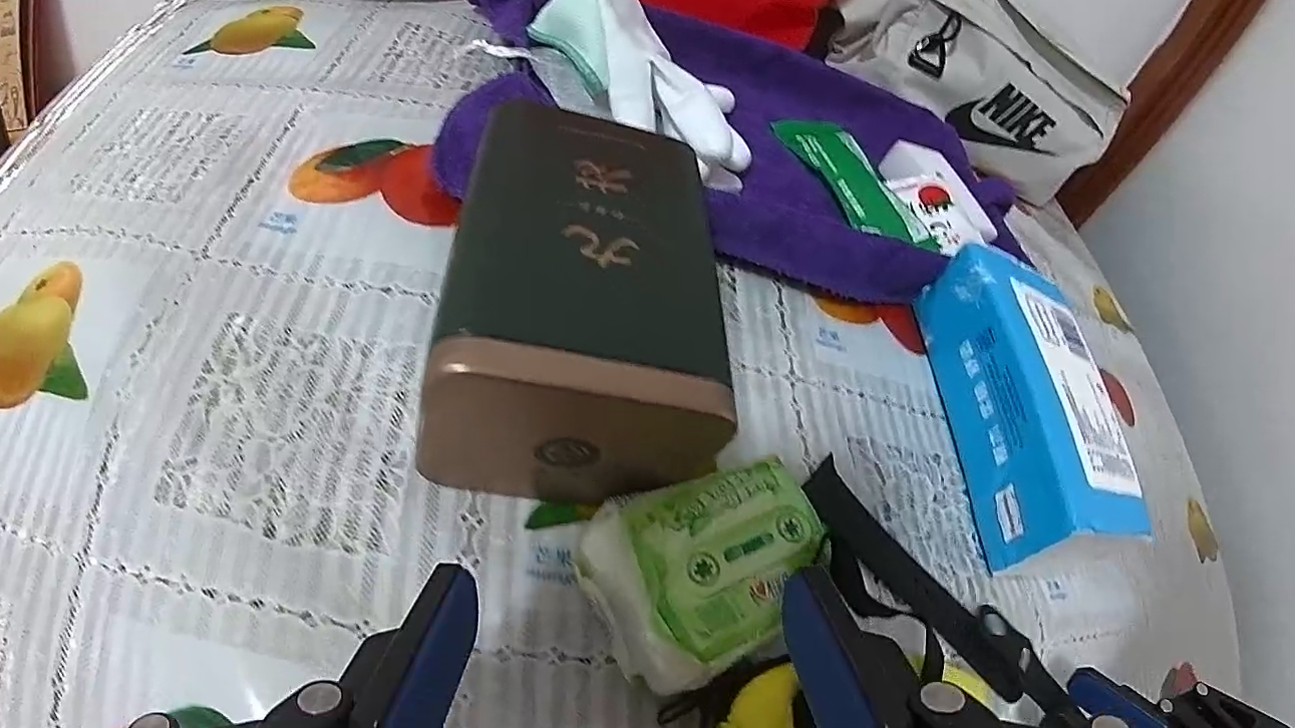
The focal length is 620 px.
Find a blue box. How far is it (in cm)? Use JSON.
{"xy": [1031, 394], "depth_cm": 22.2}
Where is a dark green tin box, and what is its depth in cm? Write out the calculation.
Location: (581, 286)
Edge pixels: (442, 286), (725, 336)
Size in pixels = √((725 - 442)² + (336 - 286)²) = 287 px
Actual size ≈ 7.5 cm
Depth = focal length · actual size / size in pixels = 620 · 7.5 / 287 = 16.2 cm
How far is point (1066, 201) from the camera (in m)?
0.65
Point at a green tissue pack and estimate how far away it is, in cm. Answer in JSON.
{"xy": [706, 561], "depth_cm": 17.0}
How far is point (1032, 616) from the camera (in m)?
0.23
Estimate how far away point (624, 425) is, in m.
0.15
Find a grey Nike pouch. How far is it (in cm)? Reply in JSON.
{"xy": [970, 63], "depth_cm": 39.5}
